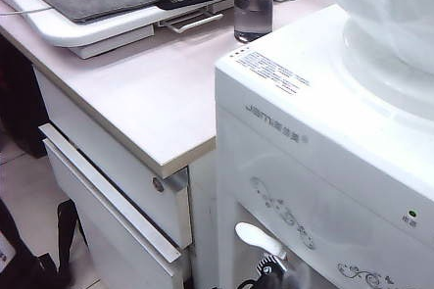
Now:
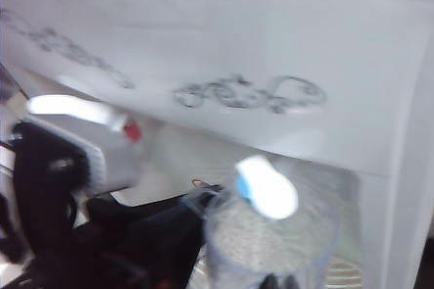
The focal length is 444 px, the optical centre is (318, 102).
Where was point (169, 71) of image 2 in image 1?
[345, 254]
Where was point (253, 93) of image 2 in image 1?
[390, 287]
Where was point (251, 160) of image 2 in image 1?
out of view
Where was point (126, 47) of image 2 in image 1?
[326, 232]
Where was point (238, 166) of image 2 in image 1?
out of view
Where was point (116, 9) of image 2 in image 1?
[335, 217]
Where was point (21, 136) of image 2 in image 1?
moved
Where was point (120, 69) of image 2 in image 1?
[312, 237]
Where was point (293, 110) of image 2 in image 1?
out of view
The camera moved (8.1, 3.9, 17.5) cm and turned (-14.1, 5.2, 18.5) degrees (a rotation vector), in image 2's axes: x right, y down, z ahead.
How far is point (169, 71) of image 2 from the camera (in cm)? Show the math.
Match in image 1: (345, 254)
Lens distortion: small
Without the rotation = (345, 254) rotated by (14.1, -5.2, -18.5) degrees = (332, 132)
Disparity in x = 332 - 169 = 163 px
Pixels from centre = 332 - 318 = 14 px
Depth = (focal length * move right - pixels from centre * move ahead) / disparity = (444 * 8.1 - 14 * 17.5) / 163 = (3596.4 - 245) / 163 = 3351.4 / 163 = 20.6 cm
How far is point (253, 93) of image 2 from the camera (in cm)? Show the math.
Match in image 1: (390, 287)
Lens distortion: small
Without the rotation = (390, 287) rotated by (14.1, -5.2, -18.5) degrees = (380, 145)
Disparity in x = 380 - 253 = 127 px
Pixels from centre = 380 - 318 = 62 px
Depth = (focal length * move right - pixels from centre * move ahead) / disparity = (444 * 8.1 - 62 * 17.5) / 127 = (3596.4 - 1085) / 127 = 2511.4 / 127 = 19.8 cm
